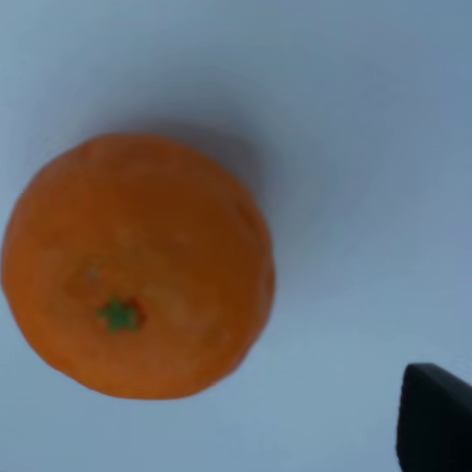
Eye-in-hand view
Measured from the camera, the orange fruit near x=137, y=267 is 14.7 cm away.
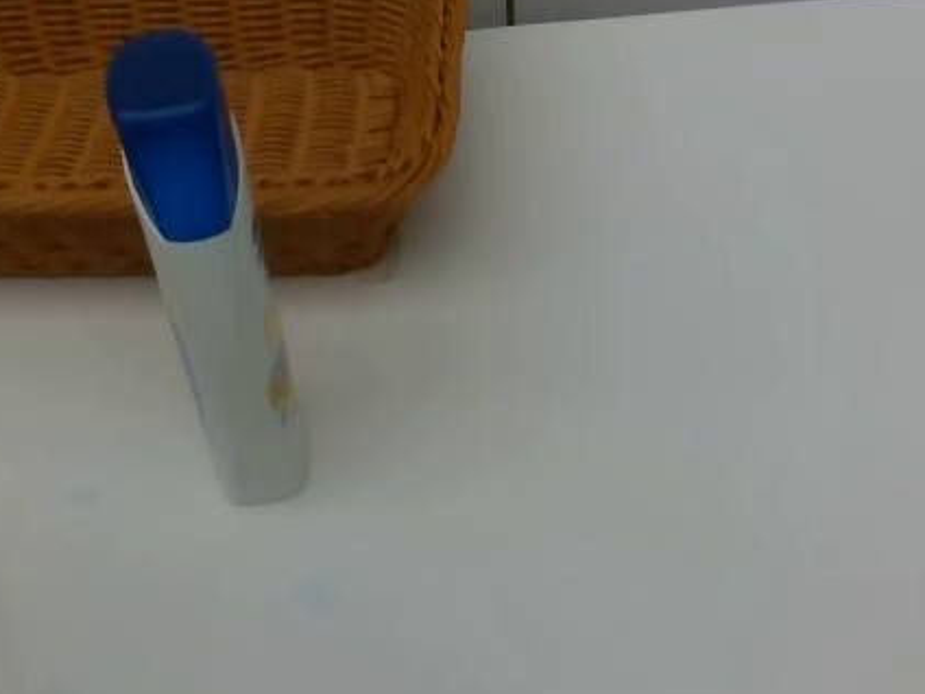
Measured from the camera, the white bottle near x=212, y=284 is 38.5 cm away.
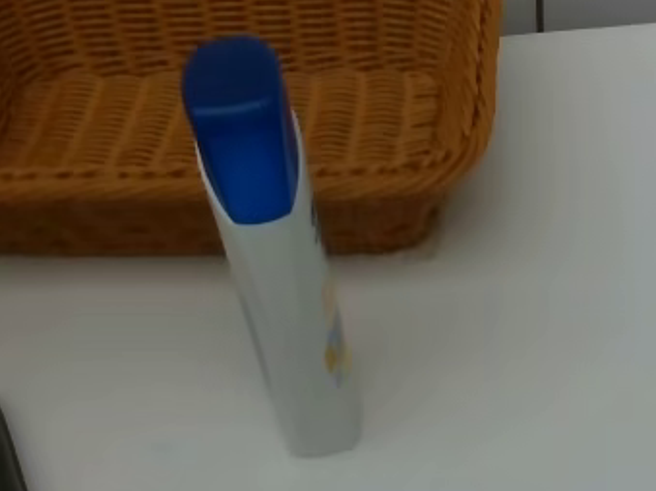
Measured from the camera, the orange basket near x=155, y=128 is 62.1 cm away.
